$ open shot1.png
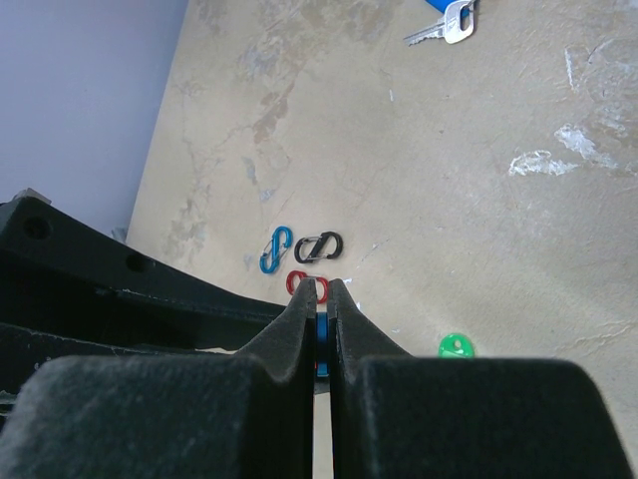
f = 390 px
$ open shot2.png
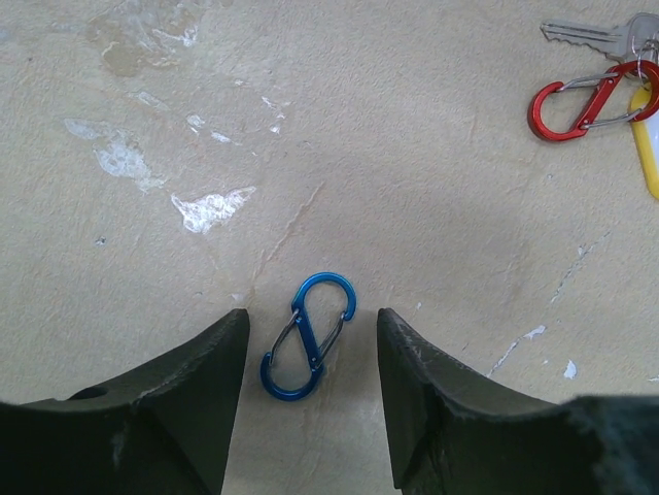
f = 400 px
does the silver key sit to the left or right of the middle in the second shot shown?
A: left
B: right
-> B: right
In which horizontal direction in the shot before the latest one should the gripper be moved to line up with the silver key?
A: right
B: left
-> A: right
